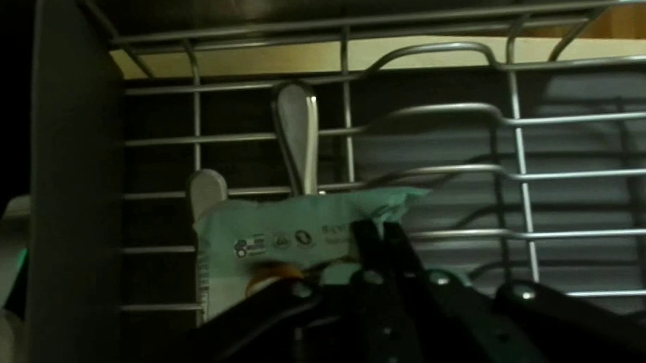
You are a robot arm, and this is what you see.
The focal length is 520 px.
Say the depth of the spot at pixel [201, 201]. 27.1 cm
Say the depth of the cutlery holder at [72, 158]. 20.6 cm
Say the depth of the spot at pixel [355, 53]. 34.7 cm
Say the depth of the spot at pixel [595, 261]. 29.2 cm
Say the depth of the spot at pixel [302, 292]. 11.8 cm
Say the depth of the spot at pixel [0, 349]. 16.6 cm
